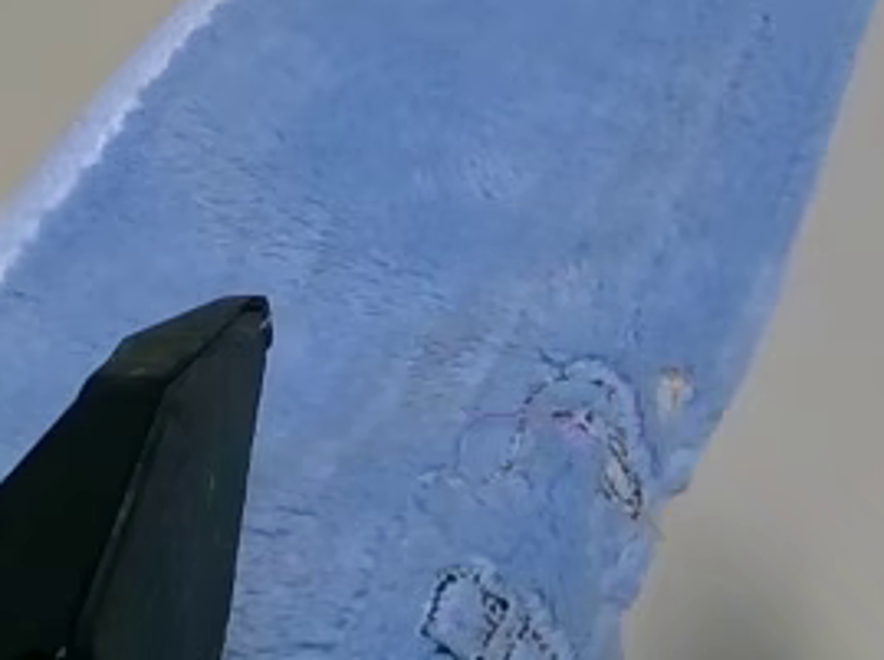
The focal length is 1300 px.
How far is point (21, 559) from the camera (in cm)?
7.8
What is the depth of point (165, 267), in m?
0.189
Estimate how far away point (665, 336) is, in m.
0.196
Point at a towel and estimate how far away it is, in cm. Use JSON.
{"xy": [494, 110], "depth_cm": 22.1}
